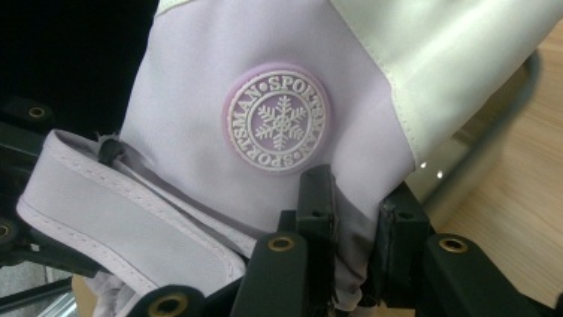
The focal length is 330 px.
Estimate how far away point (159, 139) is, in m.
0.090
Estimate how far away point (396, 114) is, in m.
0.079
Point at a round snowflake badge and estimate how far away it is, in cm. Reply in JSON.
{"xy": [275, 115], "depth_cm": 8.5}
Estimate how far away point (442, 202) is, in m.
0.165
